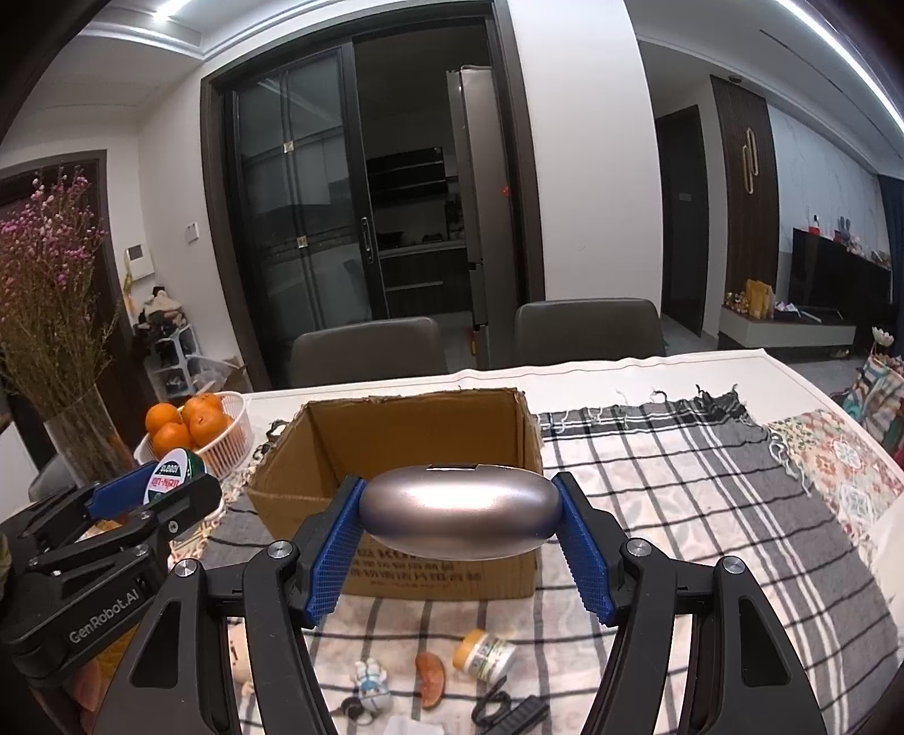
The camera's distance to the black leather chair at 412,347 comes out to 74 cm.
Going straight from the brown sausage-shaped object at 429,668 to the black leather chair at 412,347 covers 62 cm.
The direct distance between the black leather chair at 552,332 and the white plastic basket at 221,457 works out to 71 cm.
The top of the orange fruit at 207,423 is 12 cm above the work surface.
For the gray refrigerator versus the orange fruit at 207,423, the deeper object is the gray refrigerator.
